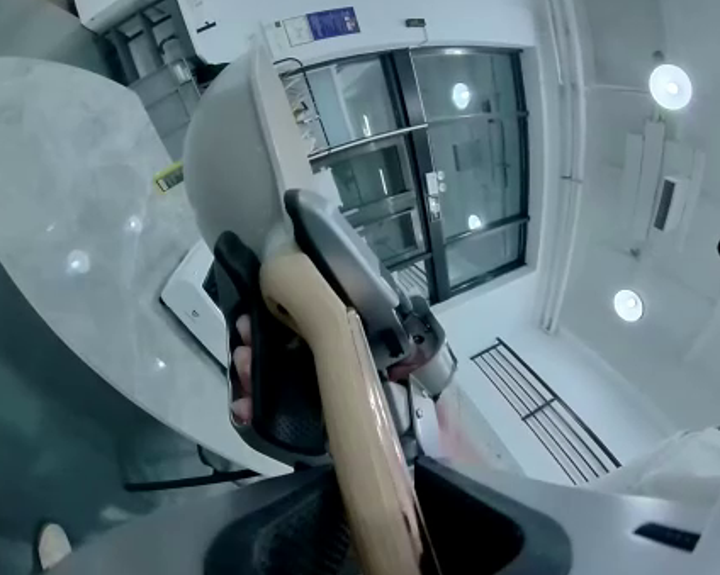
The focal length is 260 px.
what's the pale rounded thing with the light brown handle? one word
Pan
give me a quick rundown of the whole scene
The gripper is up close to a pale pan with a wooden handle, and a person's fingers show beside the gripper's jaw. A light grey countertop with a curved edge is on the left. Behind are white walls, dark-framed glass panels and round ceiling lights, and the view is tilted.
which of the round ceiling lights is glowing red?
None of them, the round ceiling lights are glowing white.
Is it pixel (474, 146) or the wooden handle located at (367, 487) that's closer to the camera?
the wooden handle located at (367, 487)
